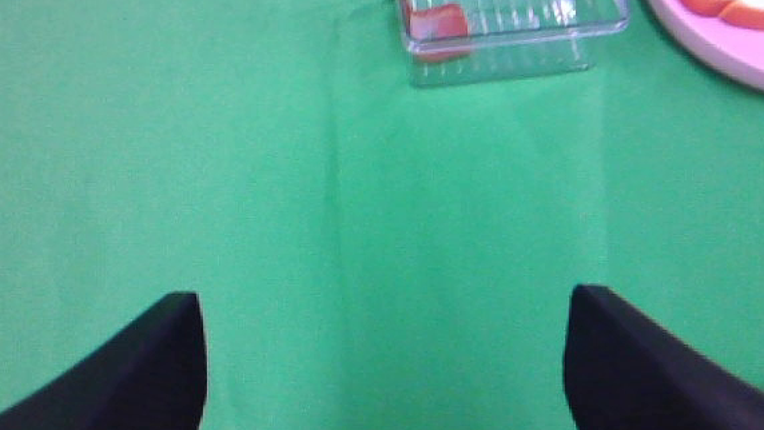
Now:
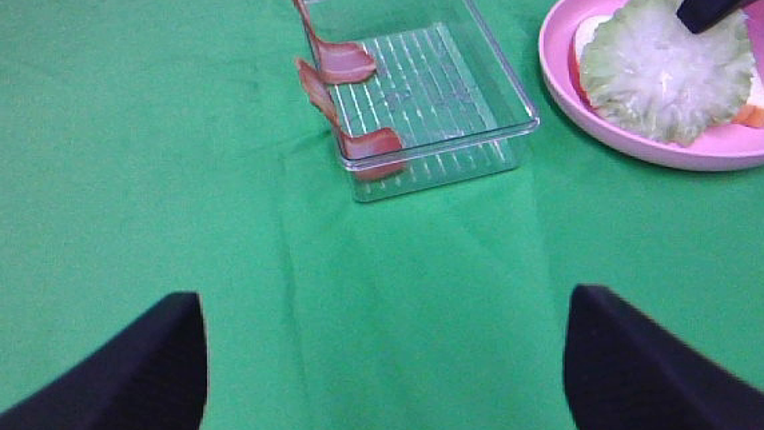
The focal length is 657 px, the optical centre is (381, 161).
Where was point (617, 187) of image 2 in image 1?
[696, 105]
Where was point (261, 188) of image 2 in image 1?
[312, 56]
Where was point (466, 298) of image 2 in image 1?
[514, 204]
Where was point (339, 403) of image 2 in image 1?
[374, 292]
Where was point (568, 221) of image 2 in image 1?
[635, 135]
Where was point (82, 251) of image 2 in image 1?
[124, 99]
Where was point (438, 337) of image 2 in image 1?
[480, 240]
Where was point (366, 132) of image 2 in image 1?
[431, 6]
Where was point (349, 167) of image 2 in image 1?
[411, 48]
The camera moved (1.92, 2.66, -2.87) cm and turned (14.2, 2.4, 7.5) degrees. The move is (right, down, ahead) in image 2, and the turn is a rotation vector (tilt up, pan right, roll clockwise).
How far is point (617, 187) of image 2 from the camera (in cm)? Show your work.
In image 1: (696, 105)
Lens distortion: small
Without the rotation = (696, 105) rotated by (-14.2, -2.4, -7.5) degrees = (664, 229)
Shift in x = 664 − 617 = 47 px
Pixels from centre = 664 − 381 = 283 px
Depth = (focal length × move right − pixels from centre × move ahead) ÷ shift = (657 × 1.92 − 283 × (-2.87)) ÷ 47 = (1261.44 − (-812.21)) ÷ 47 = 2073.65 ÷ 47 = 44.1 cm
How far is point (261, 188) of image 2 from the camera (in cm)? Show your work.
In image 1: (312, 56)
Lens distortion: small
Without the rotation = (312, 56) rotated by (-14.2, -2.4, -7.5) degrees = (282, 231)
Shift in y = 231 − 188 = 43 px
Pixels from centre = 231 − 161 = 70 px
Depth = (focal length × move down − pixels from centre × move ahead) ÷ shift = (657 × 2.66 − 70 × (-2.87)) ÷ 43 = (1747.62 − (-200.9)) ÷ 43 = 1948.52 ÷ 43 = 45.3 cm
